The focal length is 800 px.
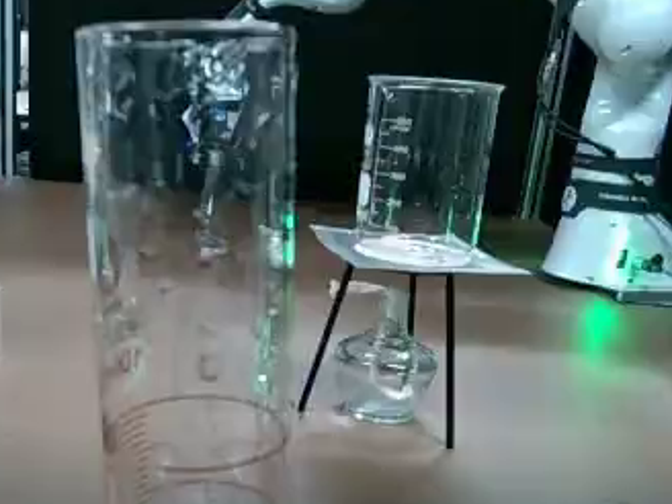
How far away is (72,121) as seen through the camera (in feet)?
5.463

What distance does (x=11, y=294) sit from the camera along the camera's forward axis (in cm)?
81.4

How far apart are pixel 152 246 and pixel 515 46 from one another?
1.746 metres

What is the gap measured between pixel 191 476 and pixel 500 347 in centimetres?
73.8

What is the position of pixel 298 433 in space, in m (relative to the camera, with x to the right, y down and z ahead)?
(-0.027, 0.129, 0.555)

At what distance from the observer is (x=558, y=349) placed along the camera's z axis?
0.841 meters

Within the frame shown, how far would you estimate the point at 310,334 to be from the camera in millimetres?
789

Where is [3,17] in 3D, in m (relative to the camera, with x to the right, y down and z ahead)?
(-0.660, -0.464, 1.573)

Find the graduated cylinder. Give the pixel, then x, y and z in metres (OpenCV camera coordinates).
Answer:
[191, 357], at (-0.021, 0.015, 0.113)

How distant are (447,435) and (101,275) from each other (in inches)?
19.25

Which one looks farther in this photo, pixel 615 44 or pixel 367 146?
pixel 615 44

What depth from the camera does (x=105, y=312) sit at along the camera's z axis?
0.374 feet

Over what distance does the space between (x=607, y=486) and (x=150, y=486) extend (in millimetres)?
482

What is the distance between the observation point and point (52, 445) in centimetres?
48.9

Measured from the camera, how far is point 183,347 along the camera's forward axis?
0.113m

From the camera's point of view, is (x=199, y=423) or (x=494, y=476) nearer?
(x=199, y=423)

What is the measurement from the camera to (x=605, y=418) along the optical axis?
655 mm

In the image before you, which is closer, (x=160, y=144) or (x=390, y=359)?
(x=160, y=144)
